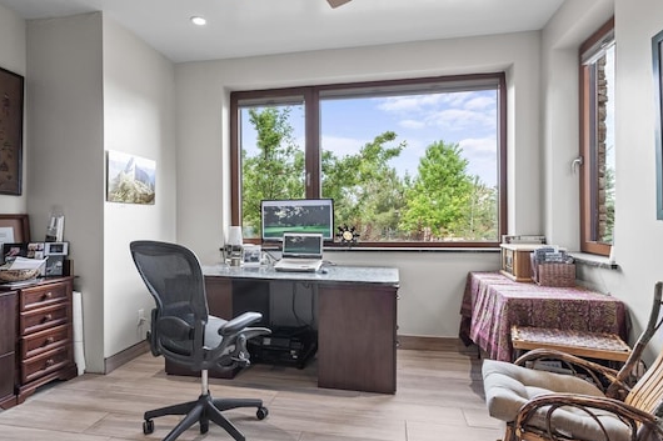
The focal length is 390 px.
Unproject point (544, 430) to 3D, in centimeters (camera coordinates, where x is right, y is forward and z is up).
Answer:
(84, 160, -83)

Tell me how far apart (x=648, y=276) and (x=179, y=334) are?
8.02 ft

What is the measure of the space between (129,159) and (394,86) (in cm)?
254

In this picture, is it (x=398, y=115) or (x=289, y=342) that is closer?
(x=289, y=342)

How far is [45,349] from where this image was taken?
2.64 meters

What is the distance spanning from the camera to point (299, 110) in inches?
159

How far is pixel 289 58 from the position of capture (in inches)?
151

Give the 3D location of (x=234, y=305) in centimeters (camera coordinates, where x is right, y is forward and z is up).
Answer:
(-77, 306, -67)

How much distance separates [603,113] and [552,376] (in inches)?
82.8

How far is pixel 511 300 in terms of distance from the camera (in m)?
2.49

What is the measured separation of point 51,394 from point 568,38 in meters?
4.53

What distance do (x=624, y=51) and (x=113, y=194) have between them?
3564 millimetres

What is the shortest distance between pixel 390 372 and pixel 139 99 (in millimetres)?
3076

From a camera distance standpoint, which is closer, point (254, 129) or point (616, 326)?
point (616, 326)

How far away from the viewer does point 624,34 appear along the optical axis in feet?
7.48

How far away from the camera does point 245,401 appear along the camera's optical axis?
2.28 meters

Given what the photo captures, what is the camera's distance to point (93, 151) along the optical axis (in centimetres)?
297

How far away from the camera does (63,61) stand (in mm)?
2985

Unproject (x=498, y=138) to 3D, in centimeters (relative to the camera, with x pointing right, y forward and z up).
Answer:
(156, 373, 77)

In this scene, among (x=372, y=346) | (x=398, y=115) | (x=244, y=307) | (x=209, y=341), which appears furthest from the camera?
(x=398, y=115)

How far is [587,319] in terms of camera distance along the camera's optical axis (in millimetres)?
2400

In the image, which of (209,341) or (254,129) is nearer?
(209,341)

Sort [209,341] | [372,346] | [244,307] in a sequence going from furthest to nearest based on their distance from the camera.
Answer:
1. [244,307]
2. [372,346]
3. [209,341]
